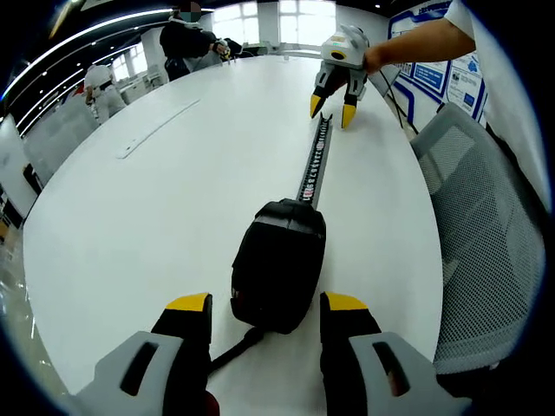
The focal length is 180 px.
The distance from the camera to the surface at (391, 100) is 236.0 centimetres.
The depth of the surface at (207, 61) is 101.7 centimetres.
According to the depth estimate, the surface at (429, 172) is 26.6 centimetres from the camera.
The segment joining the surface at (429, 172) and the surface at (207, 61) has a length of 156.4 centimetres.
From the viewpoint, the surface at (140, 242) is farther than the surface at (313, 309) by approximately 3.7 centimetres.
